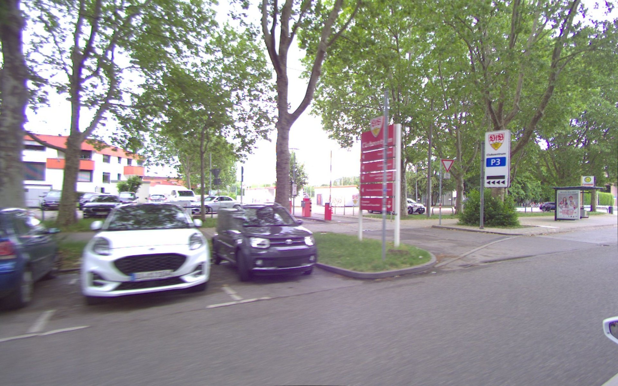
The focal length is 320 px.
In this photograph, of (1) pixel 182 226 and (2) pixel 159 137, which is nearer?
(1) pixel 182 226

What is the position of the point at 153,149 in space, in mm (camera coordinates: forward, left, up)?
(35582, 17689, 4945)

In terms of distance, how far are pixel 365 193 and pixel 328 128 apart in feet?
64.9

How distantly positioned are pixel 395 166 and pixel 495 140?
9.21 meters

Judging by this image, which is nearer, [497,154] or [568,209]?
[497,154]

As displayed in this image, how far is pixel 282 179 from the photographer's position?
11.0 m

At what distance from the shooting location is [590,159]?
4027 centimetres

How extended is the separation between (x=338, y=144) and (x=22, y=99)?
23.7m

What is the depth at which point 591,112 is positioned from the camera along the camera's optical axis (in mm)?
34201

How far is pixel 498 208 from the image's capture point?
17.2 m

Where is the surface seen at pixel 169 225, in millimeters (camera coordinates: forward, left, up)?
(5477, 2452, -509)

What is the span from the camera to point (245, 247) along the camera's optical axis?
6.13 meters

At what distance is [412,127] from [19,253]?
22.4 meters

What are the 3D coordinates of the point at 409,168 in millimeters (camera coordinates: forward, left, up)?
(57087, -17684, 4712)

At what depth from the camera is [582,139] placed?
40505 millimetres

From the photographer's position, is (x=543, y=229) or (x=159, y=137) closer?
(x=543, y=229)

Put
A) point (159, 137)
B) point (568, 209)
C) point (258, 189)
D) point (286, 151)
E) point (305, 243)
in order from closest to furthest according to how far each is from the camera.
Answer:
point (305, 243)
point (286, 151)
point (568, 209)
point (159, 137)
point (258, 189)

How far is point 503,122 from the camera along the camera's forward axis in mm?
18440

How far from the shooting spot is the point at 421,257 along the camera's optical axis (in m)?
7.87

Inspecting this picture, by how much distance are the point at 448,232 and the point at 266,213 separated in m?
9.41

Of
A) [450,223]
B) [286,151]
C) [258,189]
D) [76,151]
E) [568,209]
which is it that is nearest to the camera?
[286,151]

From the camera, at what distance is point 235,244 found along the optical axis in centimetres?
662

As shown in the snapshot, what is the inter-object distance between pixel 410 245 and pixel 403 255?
1.36 m
